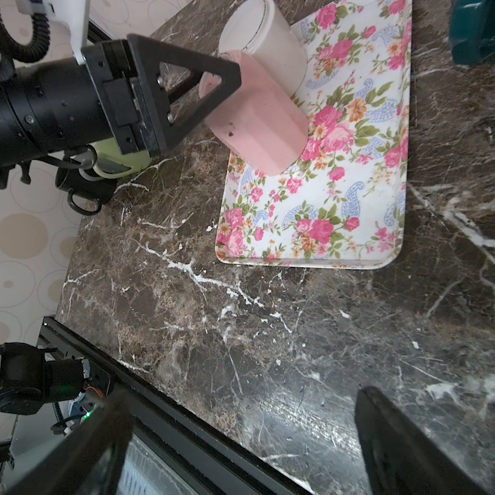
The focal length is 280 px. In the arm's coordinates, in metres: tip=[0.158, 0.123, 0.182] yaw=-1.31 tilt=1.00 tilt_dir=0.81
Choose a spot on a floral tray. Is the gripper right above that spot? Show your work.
Floral tray: at (321, 215)
Where the gripper would land: (380, 370)
Gap right in the image ≈ -0.035 m
Gap up in the image ≈ 0.136 m
Image right, in the arm's axes = (cos(yaw), sin(yaw)) = (cos(-1.31), sin(-1.31)) = (0.258, -0.966)
Image up, in the arm's axes = (-sin(yaw), cos(yaw)) = (0.966, 0.258)
Move = gap right * image right + gap up * image up = -0.035 * (0.258, -0.966) + 0.136 * (0.966, 0.258) = (0.122, 0.069) m
New position = tip + move = (0.158, 0.123) + (0.122, 0.069) = (0.280, 0.192) m
Length of the move = sqrt(0.122^2 + 0.069^2) = 0.140 m
Lined up (within 0.02 m)? 0.140 >= 0.02, so no
